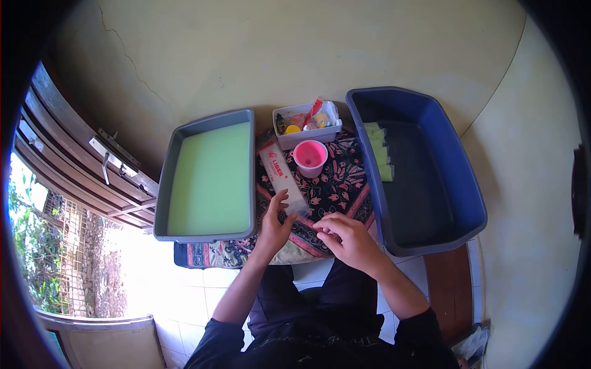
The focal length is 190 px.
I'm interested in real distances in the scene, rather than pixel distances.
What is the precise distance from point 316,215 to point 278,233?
16.3cm

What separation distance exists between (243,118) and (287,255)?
1.363 feet

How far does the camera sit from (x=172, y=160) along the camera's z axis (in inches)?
19.51

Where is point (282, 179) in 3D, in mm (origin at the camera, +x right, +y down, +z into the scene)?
(-46, -36, 542)

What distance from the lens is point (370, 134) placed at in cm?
58.0

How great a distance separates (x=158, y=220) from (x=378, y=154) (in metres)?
0.68

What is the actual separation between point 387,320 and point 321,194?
474 mm

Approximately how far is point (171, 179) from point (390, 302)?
676 mm

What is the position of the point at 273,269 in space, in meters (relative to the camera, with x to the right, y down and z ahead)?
(-0.078, 0.242, 0.553)

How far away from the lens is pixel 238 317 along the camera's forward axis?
35.5 cm

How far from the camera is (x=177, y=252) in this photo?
48.3 centimetres

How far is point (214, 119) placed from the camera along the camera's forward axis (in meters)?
0.52

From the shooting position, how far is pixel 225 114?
0.51 metres

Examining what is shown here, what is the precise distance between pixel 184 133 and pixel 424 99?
2.757 feet

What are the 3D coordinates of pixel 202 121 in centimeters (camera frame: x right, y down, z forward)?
(-30.6, -22.6, 52.0)

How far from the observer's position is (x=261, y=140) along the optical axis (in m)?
0.62

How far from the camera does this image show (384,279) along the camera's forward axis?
0.973 feet

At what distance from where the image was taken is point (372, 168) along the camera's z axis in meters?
0.40
